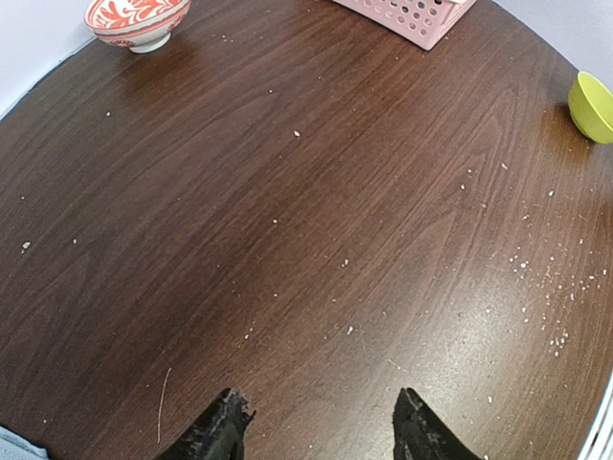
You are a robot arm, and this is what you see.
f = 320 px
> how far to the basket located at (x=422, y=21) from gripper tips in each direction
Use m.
right 0.113, up 0.186 and forward 0.293
